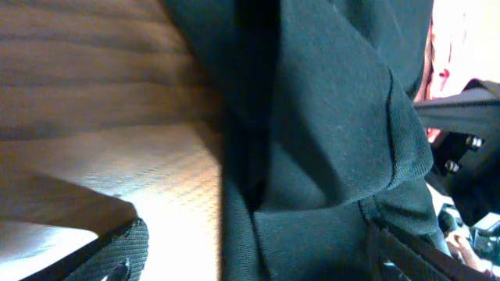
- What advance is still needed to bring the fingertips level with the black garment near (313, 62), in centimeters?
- Looks like 2.7 centimeters.
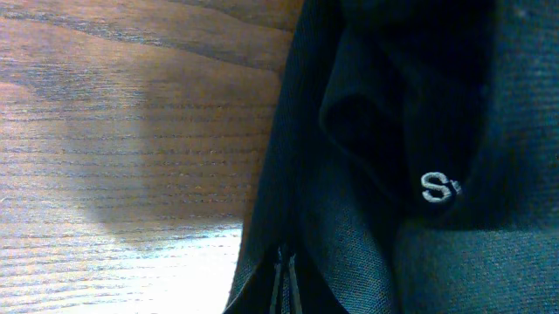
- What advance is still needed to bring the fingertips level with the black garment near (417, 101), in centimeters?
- Looks like 3.7 centimeters.
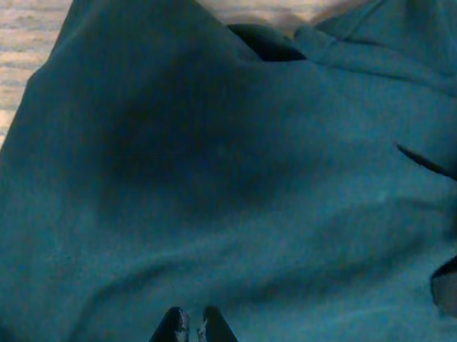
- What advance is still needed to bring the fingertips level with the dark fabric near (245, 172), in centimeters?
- Looks like 11.9 centimeters.
